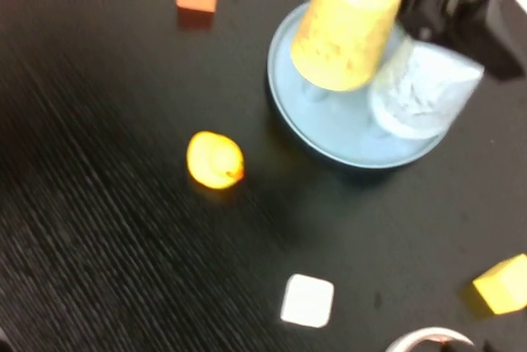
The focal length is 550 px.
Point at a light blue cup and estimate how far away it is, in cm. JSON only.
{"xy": [420, 87], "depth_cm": 44.4}
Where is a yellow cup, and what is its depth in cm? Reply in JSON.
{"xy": [342, 37], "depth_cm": 44.3}
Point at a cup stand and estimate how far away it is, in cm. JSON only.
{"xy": [333, 128], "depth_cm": 55.3}
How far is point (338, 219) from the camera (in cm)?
52.6
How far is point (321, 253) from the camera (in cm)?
51.2
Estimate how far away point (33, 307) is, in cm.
45.5
